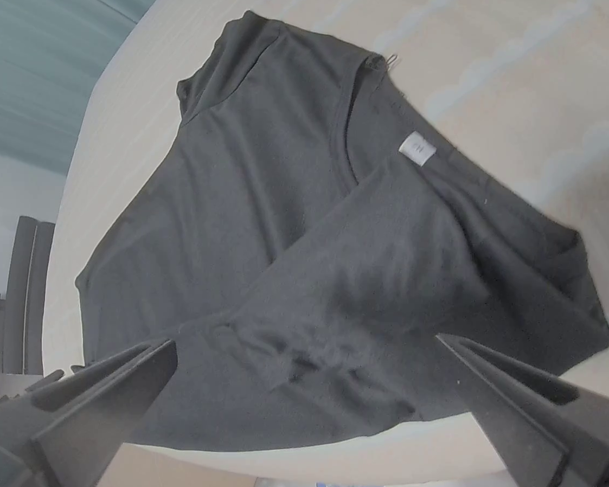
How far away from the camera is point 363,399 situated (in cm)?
14.5

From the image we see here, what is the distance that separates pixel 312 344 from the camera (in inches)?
6.68

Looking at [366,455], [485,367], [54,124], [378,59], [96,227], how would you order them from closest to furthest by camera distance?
[485,367]
[366,455]
[378,59]
[96,227]
[54,124]

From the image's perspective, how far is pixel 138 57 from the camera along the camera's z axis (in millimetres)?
624

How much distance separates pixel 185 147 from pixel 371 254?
9.94 inches

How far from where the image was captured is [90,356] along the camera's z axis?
0.391m

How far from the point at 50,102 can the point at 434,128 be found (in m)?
2.298

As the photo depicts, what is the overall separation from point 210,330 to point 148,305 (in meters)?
0.120

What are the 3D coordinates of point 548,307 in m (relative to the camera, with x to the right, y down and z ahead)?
(0.111, 0.033, 0.104)

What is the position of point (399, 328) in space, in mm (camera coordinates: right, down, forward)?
(50, 45, 143)

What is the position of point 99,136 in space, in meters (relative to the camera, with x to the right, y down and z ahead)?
(-0.580, -0.283, 0.637)

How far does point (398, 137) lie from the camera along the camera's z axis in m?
0.163

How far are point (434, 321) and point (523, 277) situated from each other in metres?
0.048

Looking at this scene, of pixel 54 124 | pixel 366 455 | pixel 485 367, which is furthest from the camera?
pixel 54 124

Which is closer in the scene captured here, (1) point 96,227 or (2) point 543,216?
(2) point 543,216

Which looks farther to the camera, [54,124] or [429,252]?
[54,124]

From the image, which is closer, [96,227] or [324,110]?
[324,110]

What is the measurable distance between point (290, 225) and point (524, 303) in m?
0.146

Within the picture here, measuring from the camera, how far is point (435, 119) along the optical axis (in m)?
0.152

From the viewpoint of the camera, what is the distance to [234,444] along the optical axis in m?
0.193

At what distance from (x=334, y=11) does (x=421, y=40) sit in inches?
4.24

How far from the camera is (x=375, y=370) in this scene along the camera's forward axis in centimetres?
14.5

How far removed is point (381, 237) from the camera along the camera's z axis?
6.21 inches
